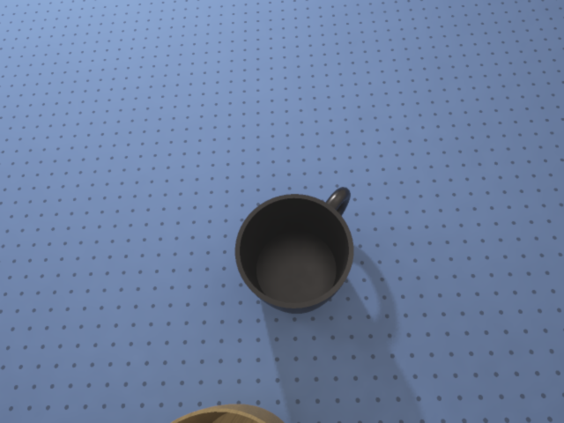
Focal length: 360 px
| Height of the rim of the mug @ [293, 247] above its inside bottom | 5.6 cm |
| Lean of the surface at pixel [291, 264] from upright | 90 deg |
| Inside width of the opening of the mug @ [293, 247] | 7.1 cm |
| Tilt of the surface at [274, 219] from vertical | 4 deg |
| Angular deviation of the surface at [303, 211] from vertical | 3 deg |
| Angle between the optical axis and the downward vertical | 23 deg |
